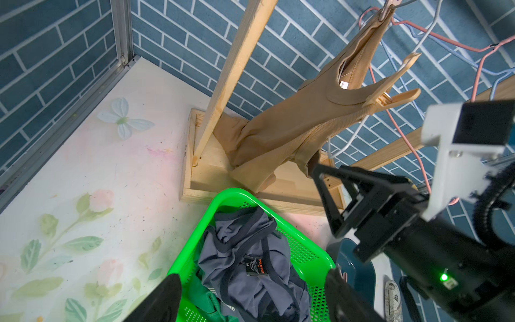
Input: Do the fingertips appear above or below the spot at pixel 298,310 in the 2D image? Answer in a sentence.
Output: The fingertips appear above the spot at pixel 298,310 in the 2D image.
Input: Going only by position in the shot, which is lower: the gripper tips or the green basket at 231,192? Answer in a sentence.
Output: In the shot, the gripper tips appear lower than the green basket at 231,192.
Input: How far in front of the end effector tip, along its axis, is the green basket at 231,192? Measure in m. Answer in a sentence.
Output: The along-axis distance from the fingertips to the green basket at 231,192 works out to 0.277m.
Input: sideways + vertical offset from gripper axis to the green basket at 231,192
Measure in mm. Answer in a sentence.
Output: The sideways and vertical offset from the gripper's axis to the green basket at 231,192 is 45mm left and 131mm down.
